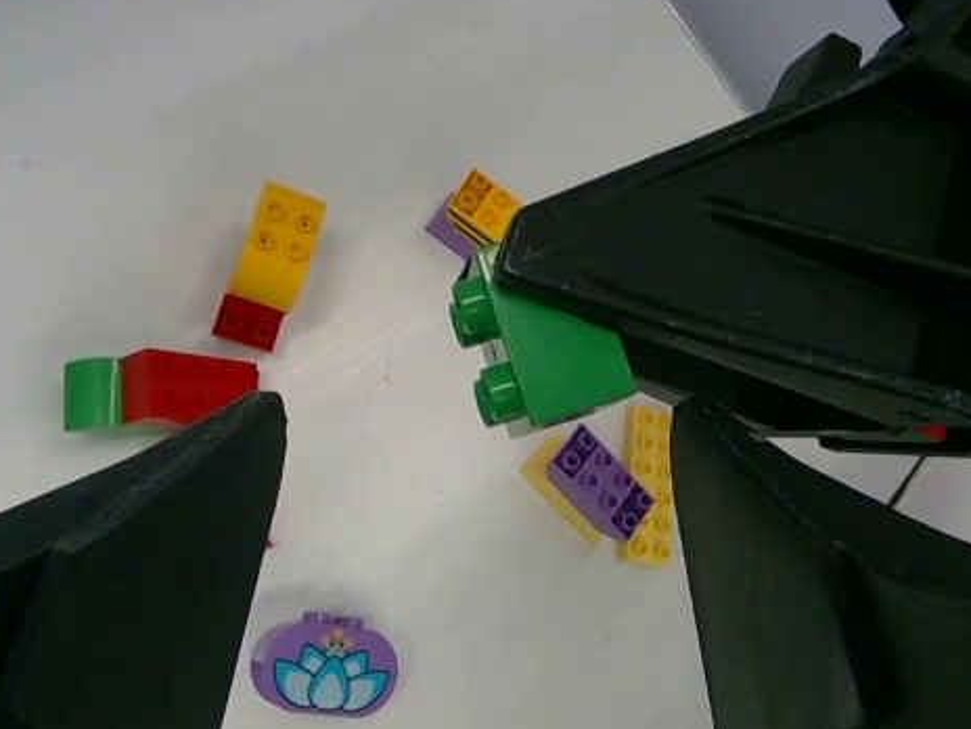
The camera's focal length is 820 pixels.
If the image were flipped top-to-bottom, would the green brick seen at (x=95, y=405) lie to the right or left of the purple brick seen at (x=586, y=472)?
[A] right
[B] left
[B] left
To slide the purple brick seen at (x=586, y=472) toward the green brick seen at (x=95, y=405), which way should I push it, right or left, from the camera's view?
[A] left
[B] right
[A] left
